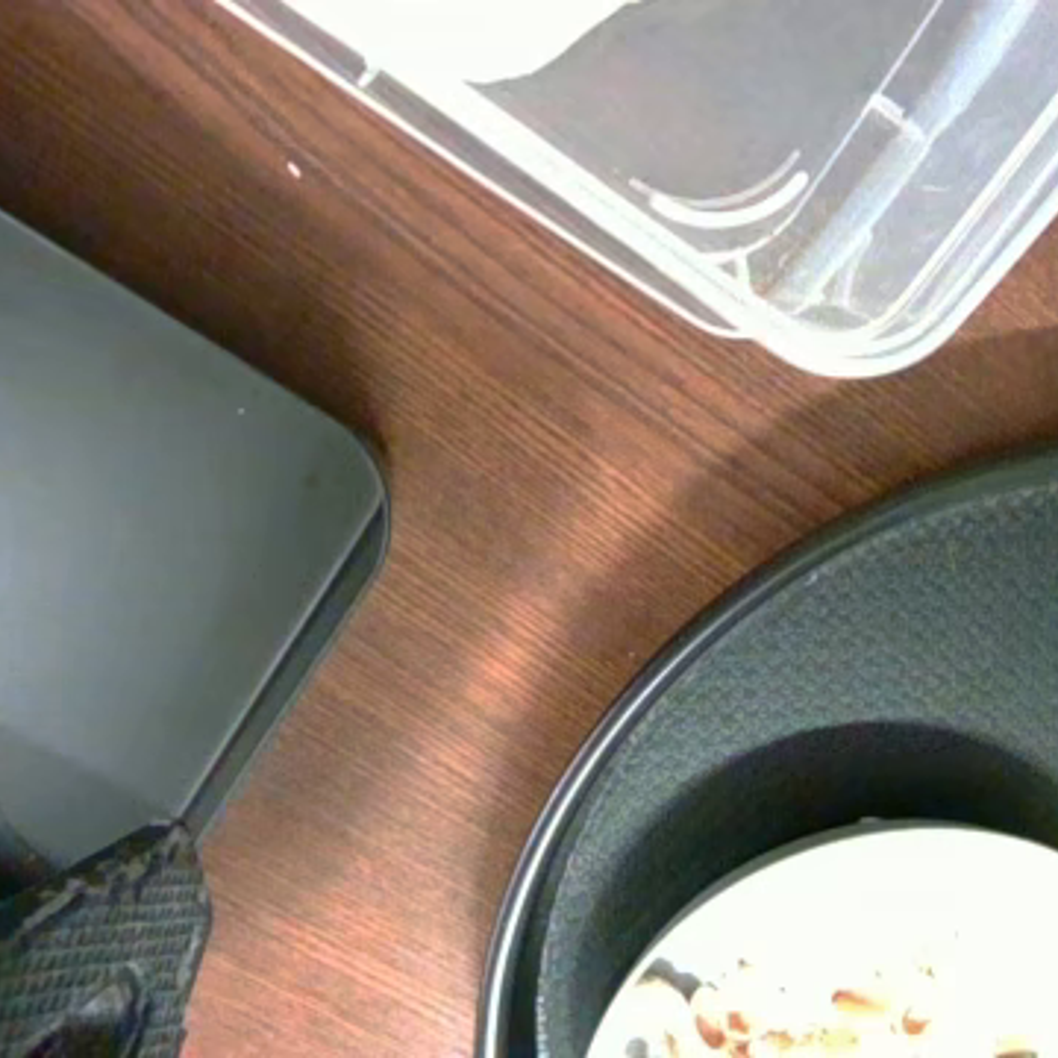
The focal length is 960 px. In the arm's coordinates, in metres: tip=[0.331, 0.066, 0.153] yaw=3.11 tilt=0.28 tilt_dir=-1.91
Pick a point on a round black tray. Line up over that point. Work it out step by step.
Round black tray: at (1041, 650)
Spot straight below the gripper: (618, 538)
Error right in the image ≈ 0.121 m
Error up in the image ≈ -0.032 m
Image right, in the arm's axes = (cos(yaw), sin(yaw)) = (cos(3.11), sin(3.11)) = (-1.000, 0.032)
Image up, in the arm's axes = (-sin(yaw), cos(yaw)) = (-0.032, -1.000)
Move = error right × image right + error up × image up = 0.121 × (-1.000, 0.032) + (-0.032) × (-0.032, -1.000) = (-0.120, 0.036) m
Goal = tip + move = (0.331, 0.066) + (-0.120, 0.036) = (0.211, 0.102) m
Distance to move = √((-0.120)² + 0.036²) = 0.125 m
Lined up already (within 0.02 m)? 0.125 ≥ 0.02, so no
